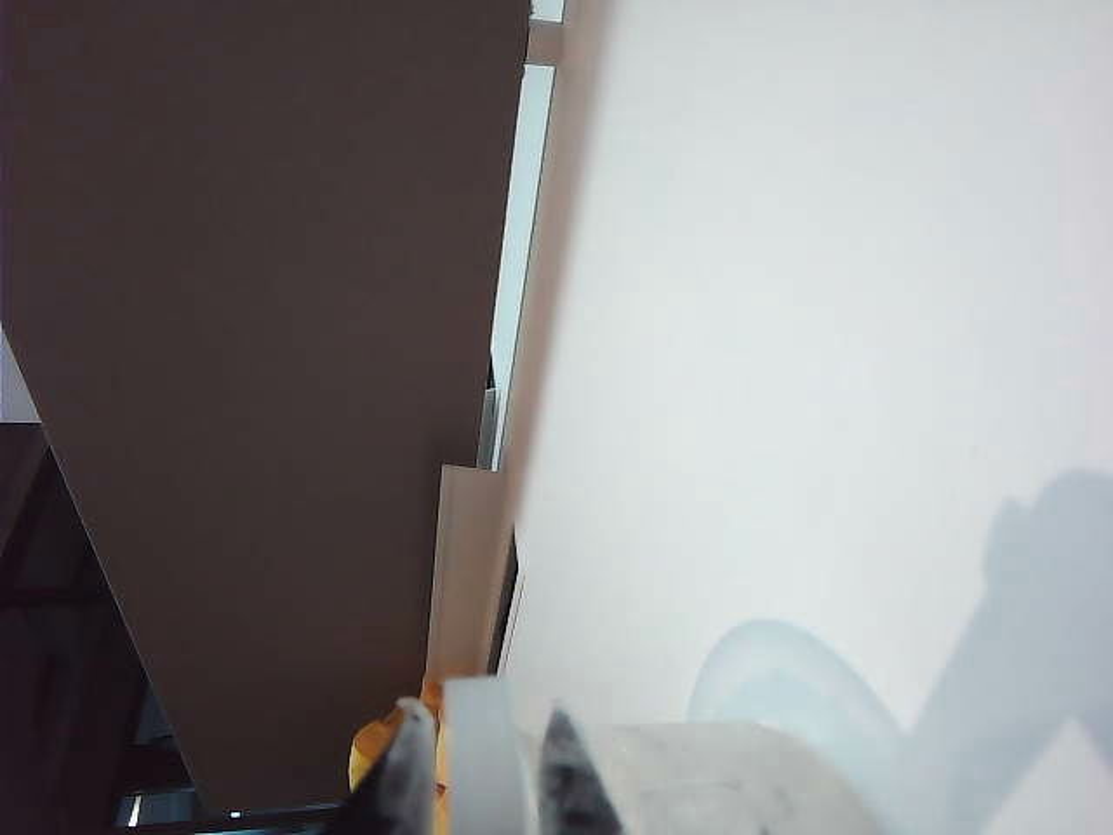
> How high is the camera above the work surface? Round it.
Approx. 0.10 meters
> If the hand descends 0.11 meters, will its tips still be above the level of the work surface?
No
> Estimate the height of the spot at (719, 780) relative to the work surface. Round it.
Approx. 0.03 meters
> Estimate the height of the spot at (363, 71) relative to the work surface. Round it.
Approx. 0.11 meters
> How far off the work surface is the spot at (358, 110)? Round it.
Approx. 0.11 meters
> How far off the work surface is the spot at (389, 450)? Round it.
Approx. 0.10 meters
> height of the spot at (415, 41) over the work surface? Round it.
Approx. 0.08 meters
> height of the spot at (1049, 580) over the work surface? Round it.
Approx. 0.00 meters
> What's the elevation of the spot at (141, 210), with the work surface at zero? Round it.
Approx. 0.24 meters
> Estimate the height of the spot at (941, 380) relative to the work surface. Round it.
Approx. 0.00 meters
